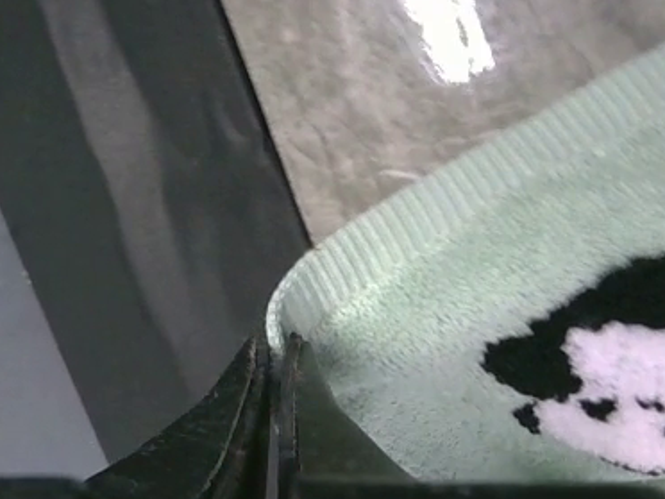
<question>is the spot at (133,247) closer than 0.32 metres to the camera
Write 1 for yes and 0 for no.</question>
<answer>1</answer>
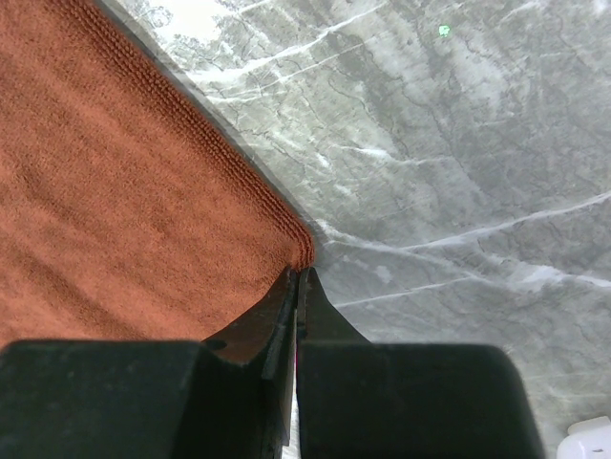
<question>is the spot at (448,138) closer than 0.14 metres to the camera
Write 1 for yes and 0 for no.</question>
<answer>1</answer>
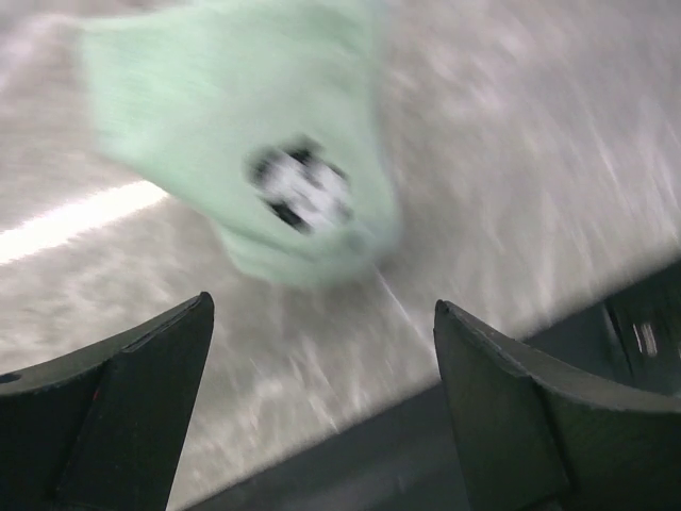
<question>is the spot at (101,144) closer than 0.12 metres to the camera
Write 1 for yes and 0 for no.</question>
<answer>0</answer>
